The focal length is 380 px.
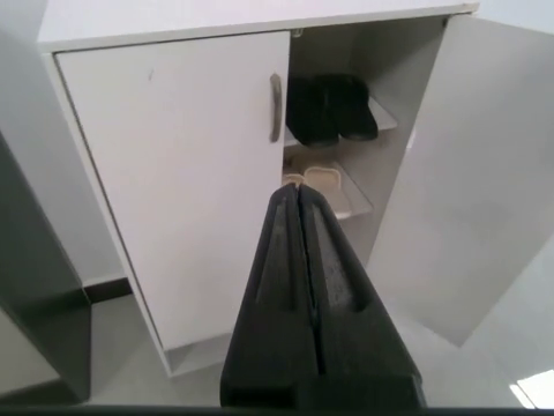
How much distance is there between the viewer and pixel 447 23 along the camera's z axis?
0.500 metres

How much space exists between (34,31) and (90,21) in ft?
0.937

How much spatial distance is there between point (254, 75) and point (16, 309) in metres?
0.516

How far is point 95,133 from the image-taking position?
41.3 centimetres

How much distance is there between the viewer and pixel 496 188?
1.868 feet

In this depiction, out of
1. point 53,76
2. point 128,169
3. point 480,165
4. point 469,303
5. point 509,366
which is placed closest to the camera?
point 53,76

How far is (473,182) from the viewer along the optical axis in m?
0.588

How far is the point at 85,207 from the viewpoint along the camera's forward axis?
2.675ft

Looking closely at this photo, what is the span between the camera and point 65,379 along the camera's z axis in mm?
740

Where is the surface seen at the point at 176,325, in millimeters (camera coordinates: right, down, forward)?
(-198, 228, 731)

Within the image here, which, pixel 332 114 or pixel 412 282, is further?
pixel 412 282

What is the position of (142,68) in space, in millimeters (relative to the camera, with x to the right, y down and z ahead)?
(-137, -141, 384)

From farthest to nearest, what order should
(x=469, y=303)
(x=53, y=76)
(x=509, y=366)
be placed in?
(x=509, y=366)
(x=469, y=303)
(x=53, y=76)

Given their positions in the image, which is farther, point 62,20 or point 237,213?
point 237,213

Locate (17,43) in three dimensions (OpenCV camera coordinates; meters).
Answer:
(-0.398, -0.252, 0.573)

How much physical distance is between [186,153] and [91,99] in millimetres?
123

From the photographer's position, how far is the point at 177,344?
78.7cm

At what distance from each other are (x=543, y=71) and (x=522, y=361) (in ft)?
2.676

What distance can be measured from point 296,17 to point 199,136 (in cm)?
17.2

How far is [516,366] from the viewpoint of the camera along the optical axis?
0.966 metres

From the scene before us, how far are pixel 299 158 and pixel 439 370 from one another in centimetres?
62.1

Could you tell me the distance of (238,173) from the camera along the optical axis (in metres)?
0.524

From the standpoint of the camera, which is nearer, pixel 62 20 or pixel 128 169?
pixel 62 20
